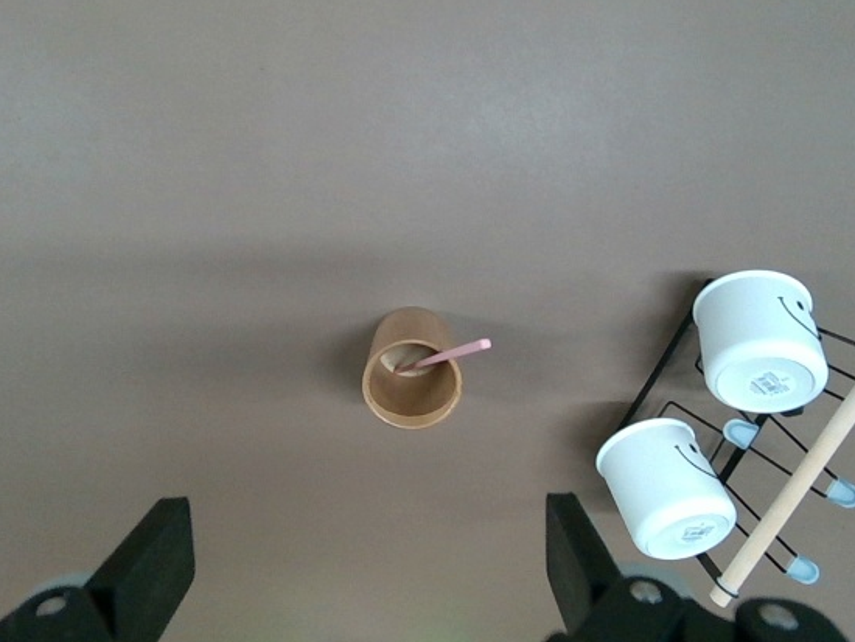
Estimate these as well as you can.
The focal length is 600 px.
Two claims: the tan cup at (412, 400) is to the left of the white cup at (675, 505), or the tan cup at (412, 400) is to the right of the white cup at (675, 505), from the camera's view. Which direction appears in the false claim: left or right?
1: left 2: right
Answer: 2
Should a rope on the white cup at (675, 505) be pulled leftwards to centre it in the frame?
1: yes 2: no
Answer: 1
